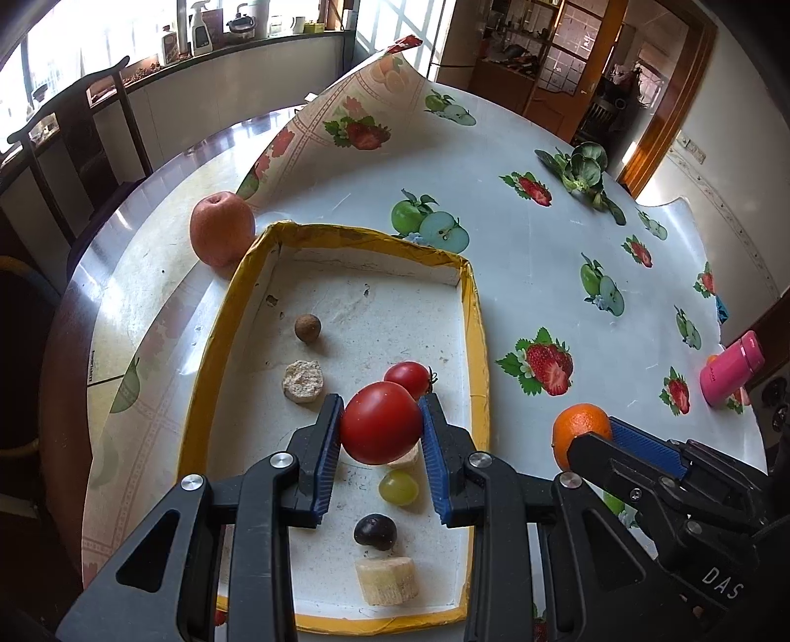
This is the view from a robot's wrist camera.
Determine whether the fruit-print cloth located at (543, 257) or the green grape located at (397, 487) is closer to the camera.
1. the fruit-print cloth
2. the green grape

2

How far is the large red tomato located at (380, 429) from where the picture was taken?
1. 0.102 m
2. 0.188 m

1

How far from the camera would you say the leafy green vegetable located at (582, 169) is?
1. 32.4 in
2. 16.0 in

2

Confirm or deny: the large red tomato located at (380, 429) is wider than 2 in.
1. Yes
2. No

2

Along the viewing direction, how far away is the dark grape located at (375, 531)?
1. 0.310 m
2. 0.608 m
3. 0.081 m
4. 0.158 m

4

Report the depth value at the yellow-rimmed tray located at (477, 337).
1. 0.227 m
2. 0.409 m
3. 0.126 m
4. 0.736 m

1

